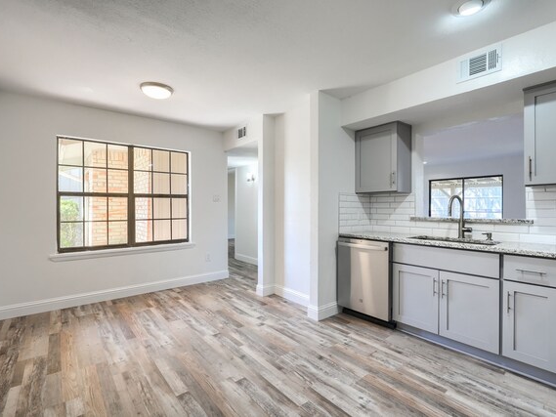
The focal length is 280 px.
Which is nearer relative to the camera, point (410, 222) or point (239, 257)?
point (410, 222)

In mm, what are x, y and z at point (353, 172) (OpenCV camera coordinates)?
(936, -447, 3489)

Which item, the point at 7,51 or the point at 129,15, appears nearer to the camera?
the point at 129,15

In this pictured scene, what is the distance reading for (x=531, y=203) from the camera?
7.94 feet

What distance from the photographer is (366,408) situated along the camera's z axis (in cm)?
172

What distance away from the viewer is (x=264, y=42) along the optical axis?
221 cm

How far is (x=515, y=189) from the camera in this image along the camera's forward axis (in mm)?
3844

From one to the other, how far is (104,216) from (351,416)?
12.5 ft

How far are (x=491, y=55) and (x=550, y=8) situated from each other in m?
0.43

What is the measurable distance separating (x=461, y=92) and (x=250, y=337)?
2878 mm

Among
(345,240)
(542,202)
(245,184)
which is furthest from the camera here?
(245,184)

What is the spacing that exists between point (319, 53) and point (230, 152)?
114 inches

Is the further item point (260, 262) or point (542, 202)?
point (260, 262)

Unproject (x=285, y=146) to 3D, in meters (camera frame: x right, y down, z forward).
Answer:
(0.11, -0.83, 3.81)

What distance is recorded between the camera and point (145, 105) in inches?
143

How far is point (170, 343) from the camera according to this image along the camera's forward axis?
8.55ft

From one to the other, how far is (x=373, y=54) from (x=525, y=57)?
3.53ft

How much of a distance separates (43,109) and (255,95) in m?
2.53

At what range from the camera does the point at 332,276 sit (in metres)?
3.26

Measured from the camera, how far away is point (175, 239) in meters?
4.53

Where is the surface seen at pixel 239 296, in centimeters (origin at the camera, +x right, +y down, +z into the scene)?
(-52, 121, 392)

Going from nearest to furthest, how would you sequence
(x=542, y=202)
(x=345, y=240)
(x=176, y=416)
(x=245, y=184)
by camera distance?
(x=176, y=416) → (x=542, y=202) → (x=345, y=240) → (x=245, y=184)

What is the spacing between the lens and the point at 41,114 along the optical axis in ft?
11.2
